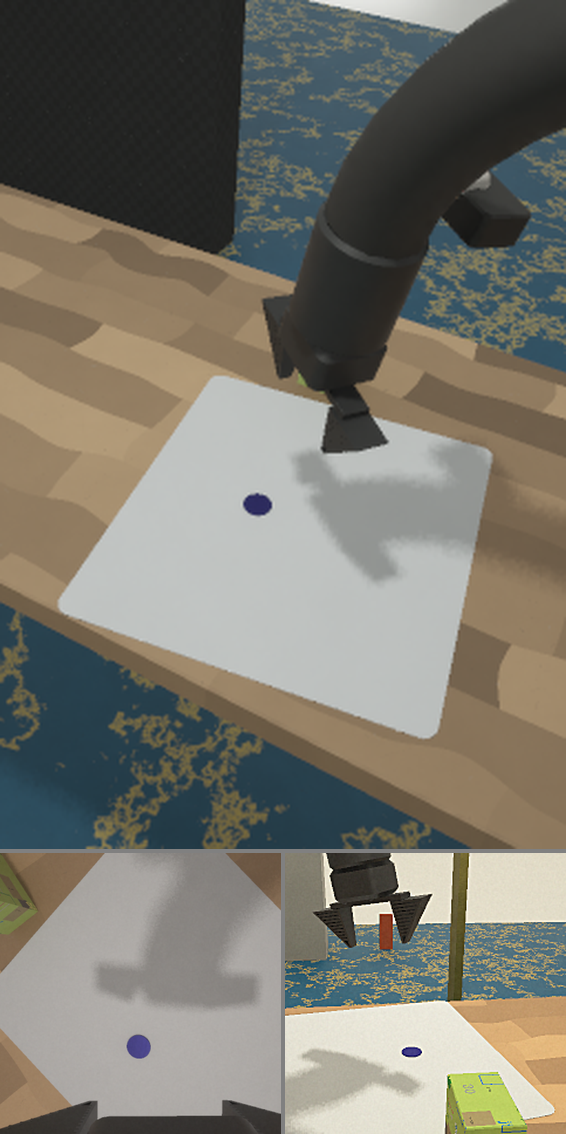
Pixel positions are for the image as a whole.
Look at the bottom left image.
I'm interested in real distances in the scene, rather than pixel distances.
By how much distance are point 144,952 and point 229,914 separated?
83 mm

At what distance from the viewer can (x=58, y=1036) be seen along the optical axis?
0.982 ft

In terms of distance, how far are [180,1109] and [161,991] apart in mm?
118

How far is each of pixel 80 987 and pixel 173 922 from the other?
10.9cm

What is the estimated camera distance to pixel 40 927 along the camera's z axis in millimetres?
288

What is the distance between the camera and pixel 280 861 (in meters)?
0.239

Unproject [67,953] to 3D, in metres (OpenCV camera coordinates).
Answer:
(-0.071, -0.039, 0.286)

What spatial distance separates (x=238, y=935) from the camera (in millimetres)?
252

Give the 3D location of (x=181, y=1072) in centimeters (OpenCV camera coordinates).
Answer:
(4.0, 7.6, 27.8)

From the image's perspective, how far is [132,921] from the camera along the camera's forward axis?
10.58 inches

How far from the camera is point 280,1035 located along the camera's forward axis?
256 mm

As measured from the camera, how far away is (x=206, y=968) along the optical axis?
0.856ft

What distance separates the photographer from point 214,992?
0.263 metres

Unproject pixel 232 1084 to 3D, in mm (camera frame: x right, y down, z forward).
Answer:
(87, 86, 270)

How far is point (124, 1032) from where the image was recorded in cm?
28.5

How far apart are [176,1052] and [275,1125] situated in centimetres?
16.4
